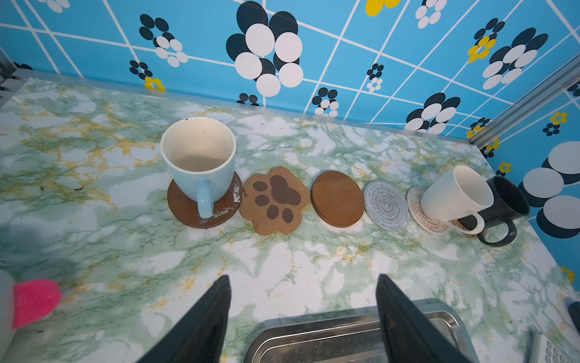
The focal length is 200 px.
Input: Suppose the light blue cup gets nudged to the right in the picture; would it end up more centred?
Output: yes
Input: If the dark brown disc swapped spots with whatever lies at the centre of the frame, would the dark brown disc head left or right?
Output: right
